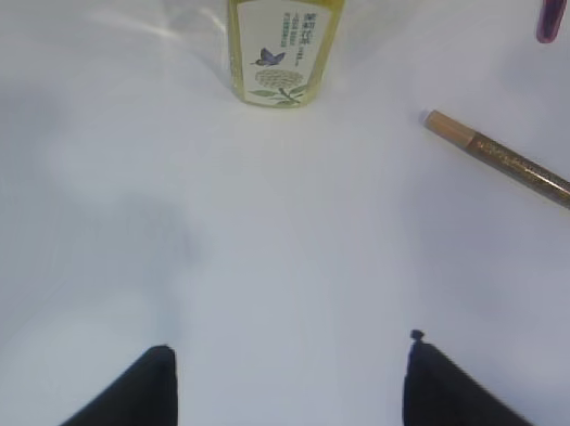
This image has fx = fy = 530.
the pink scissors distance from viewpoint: 39 cm.
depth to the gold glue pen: 36 cm.
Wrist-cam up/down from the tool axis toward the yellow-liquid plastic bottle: Up.
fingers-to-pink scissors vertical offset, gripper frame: 8 cm up.
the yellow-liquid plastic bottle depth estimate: 27 cm.
